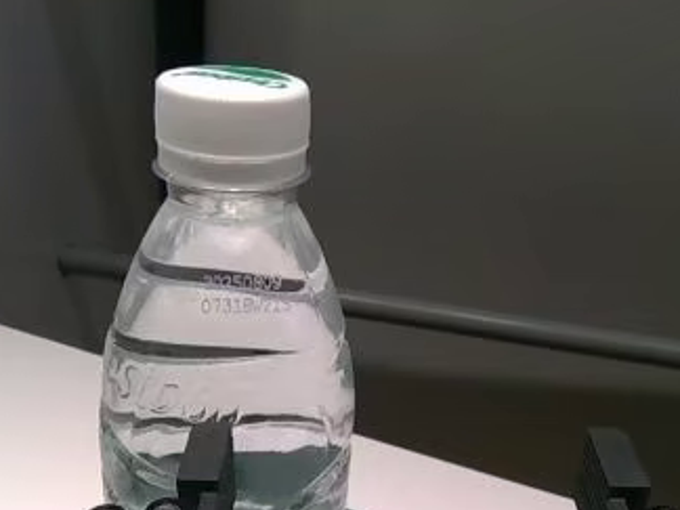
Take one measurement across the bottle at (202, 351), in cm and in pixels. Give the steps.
True size ≈ 5.6 cm
Edge pixels: (103, 351), (349, 351)
Size in pixels = 349 − 103 = 246 px
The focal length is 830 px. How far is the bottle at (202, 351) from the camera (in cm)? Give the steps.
Depth = focal length × true size / size in pixels = 830 × 5.6 / 246 = 18.9 cm
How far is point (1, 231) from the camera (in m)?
0.62
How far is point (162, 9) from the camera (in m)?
0.80
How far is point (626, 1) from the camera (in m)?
0.69
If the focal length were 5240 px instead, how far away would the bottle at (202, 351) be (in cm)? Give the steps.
Depth = focal length × true size / size in pixels = 5240 × 5.6 / 246 = 119.3 cm
